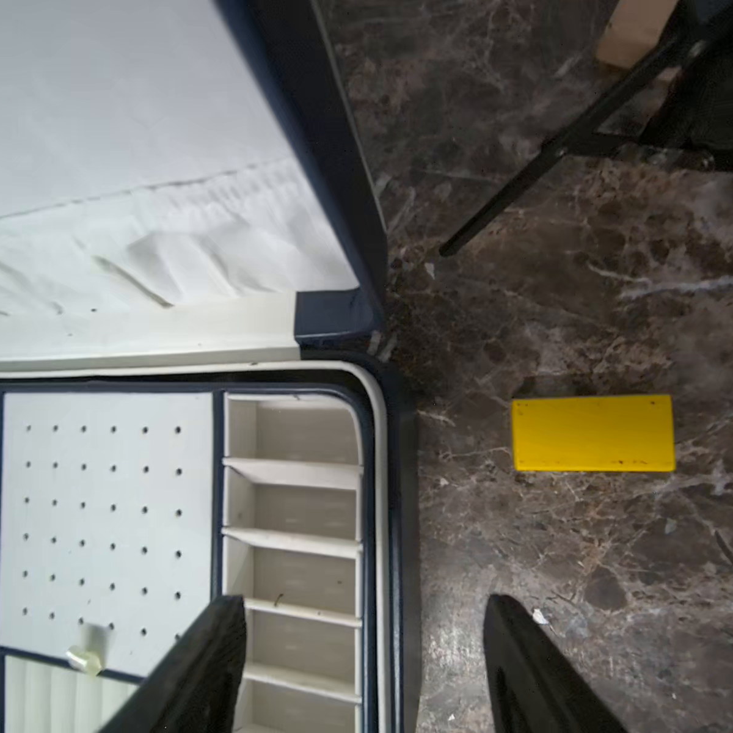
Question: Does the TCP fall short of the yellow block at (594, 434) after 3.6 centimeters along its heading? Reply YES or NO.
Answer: YES

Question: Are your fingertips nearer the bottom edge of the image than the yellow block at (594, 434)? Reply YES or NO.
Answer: YES

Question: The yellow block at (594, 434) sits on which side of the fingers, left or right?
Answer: right

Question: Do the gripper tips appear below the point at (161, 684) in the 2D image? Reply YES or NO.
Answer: NO

